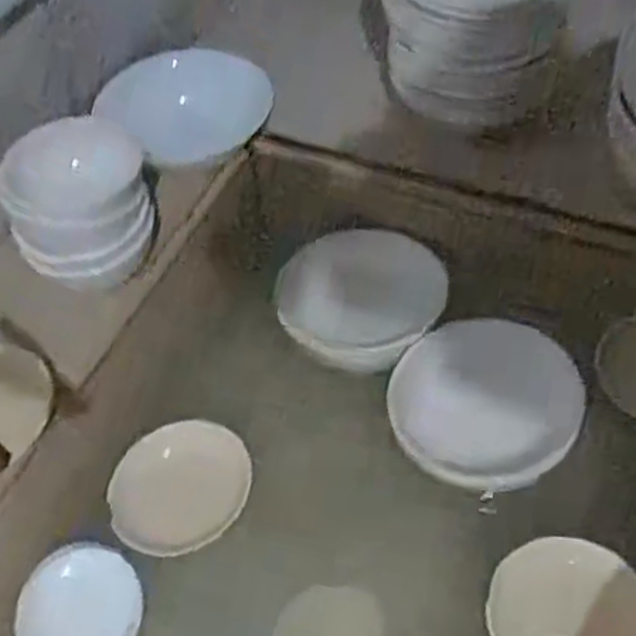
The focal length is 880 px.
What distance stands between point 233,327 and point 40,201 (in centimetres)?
20.0

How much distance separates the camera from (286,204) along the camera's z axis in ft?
2.593

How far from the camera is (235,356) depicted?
745mm

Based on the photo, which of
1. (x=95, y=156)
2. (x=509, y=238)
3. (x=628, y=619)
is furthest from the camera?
(x=509, y=238)

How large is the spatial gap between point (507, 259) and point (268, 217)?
0.706 feet

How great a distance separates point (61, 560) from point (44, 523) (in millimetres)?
94

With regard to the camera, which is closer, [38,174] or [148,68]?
[38,174]

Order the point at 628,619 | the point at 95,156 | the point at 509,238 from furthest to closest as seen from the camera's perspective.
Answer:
the point at 509,238, the point at 95,156, the point at 628,619

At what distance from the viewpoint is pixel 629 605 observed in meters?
0.593

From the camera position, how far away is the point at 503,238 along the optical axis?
2.452 feet

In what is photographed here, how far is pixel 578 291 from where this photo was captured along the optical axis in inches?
29.12

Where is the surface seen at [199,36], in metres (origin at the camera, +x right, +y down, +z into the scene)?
(-0.145, -0.343, 1.058)

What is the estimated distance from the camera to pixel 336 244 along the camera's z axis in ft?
2.581

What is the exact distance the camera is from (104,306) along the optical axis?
764 millimetres

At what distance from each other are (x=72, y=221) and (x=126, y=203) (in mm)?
42

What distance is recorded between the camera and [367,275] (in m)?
0.788

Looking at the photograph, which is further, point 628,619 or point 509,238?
point 509,238

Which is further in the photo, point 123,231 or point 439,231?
point 439,231

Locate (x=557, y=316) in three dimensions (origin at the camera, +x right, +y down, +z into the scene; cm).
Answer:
(20.5, -0.1, 75.1)

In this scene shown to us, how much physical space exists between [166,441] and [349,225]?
0.261m

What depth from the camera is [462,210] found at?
29.58 inches

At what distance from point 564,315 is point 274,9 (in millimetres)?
508

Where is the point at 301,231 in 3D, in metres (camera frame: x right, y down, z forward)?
(-0.015, -0.078, 0.790)
